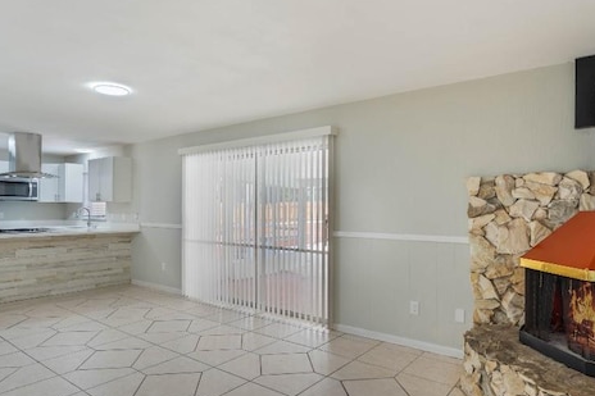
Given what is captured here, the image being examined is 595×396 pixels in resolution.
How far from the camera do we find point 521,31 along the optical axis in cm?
248

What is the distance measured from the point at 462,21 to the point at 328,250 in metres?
2.48

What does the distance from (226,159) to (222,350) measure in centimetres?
254

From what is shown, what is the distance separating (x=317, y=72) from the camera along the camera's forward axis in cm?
322

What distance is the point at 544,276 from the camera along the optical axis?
254cm

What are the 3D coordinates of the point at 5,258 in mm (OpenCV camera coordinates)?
(-4008, 837, 5287)

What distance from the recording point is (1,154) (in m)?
7.57

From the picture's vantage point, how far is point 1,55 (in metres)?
2.89

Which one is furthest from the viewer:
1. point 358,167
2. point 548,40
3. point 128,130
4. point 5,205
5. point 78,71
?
point 5,205

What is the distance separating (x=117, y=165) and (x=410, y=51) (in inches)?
211

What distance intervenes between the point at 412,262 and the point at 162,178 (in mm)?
4246

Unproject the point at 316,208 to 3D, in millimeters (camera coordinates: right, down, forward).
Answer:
(207, 118, 4196)

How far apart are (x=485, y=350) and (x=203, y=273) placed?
155 inches

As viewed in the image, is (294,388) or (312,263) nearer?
(294,388)

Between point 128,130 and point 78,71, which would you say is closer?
point 78,71

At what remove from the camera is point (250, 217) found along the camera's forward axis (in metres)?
4.83

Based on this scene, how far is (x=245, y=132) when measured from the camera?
5.02 metres

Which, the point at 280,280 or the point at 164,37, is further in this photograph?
the point at 280,280

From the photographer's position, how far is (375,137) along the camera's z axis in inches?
153

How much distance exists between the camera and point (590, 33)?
250cm

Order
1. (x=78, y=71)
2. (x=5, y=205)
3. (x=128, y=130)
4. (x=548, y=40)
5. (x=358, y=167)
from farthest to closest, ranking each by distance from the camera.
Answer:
(x=5, y=205), (x=128, y=130), (x=358, y=167), (x=78, y=71), (x=548, y=40)

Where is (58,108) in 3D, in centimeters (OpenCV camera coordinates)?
(-268, -100, 437)

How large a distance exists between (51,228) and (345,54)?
6.80 m
